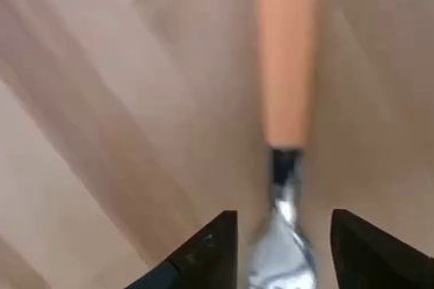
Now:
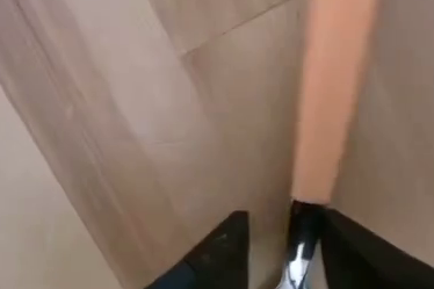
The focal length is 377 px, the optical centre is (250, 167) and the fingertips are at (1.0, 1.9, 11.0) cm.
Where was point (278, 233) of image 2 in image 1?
[264, 179]
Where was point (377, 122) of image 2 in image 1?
[348, 70]
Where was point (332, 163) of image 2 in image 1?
[299, 112]
